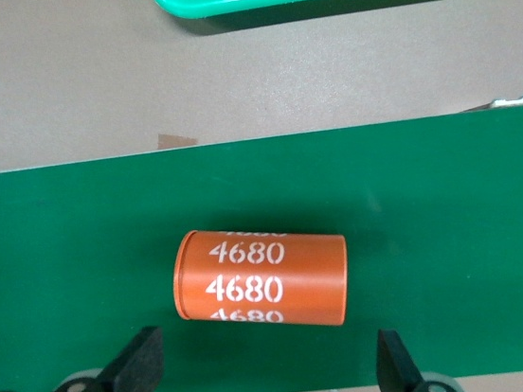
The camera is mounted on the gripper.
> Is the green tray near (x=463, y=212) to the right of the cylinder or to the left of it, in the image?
right
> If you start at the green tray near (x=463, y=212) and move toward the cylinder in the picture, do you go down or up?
down
